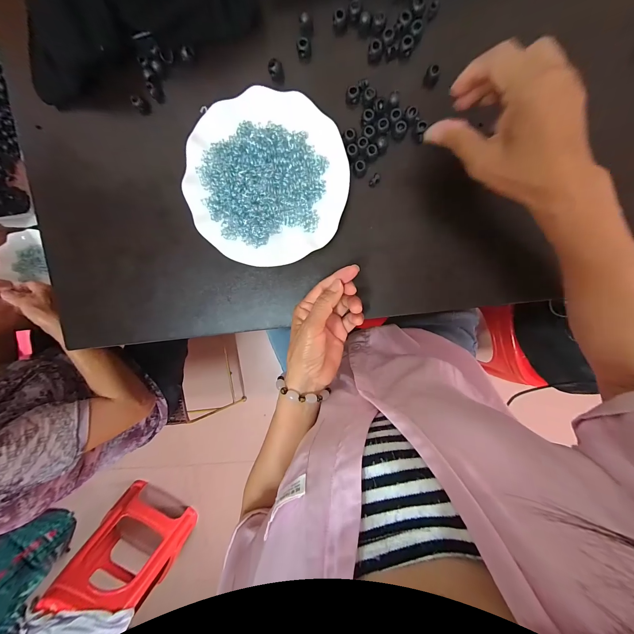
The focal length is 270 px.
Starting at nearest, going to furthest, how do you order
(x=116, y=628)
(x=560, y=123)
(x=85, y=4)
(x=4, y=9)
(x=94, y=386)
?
1. (x=560, y=123)
2. (x=85, y=4)
3. (x=4, y=9)
4. (x=94, y=386)
5. (x=116, y=628)

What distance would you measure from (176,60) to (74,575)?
54.95 inches

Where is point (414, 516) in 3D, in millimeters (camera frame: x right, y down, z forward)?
(68, 139, 191)

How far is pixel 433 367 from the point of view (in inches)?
14.30

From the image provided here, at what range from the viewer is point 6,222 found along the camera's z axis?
1.834 feet

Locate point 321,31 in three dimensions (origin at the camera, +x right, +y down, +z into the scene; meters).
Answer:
(0.005, -0.323, 0.309)

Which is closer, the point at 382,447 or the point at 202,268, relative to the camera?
the point at 382,447

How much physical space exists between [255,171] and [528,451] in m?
0.378

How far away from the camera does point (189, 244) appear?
0.347 meters

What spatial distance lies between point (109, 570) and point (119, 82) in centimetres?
164.1

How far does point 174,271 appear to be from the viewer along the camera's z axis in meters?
0.357

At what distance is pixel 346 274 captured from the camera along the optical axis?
0.965ft

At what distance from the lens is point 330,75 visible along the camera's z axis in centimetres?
32.0

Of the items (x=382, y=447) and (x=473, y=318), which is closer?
(x=382, y=447)

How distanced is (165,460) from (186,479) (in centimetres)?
12.9

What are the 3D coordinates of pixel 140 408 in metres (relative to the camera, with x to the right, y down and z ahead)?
(-0.345, 0.179, 0.534)

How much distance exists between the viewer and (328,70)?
319 millimetres

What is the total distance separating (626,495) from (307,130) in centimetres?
41.6

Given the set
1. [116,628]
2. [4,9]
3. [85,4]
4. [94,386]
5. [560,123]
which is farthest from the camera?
[116,628]

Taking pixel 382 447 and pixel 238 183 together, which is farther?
pixel 238 183

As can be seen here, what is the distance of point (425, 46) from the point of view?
30.2cm

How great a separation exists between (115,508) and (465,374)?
1.430 meters

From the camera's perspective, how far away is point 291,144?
0.308 meters
